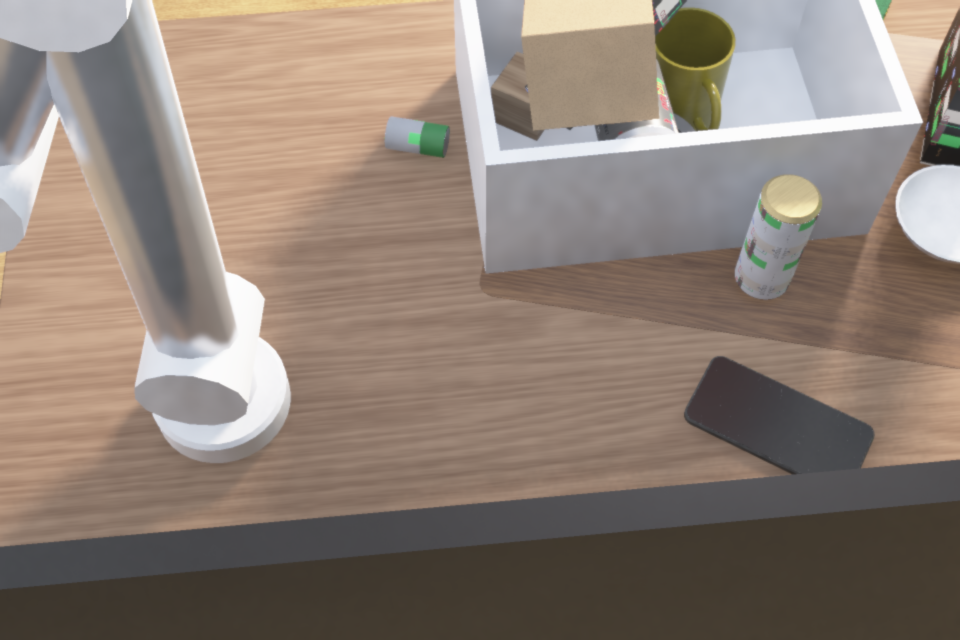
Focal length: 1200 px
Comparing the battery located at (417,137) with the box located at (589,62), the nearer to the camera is the box.
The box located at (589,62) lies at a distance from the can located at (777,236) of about 22.5 cm.
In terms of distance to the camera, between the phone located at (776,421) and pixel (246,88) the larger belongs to pixel (246,88).
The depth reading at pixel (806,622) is 70.9 cm.
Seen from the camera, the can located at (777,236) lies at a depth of 105.1 cm.
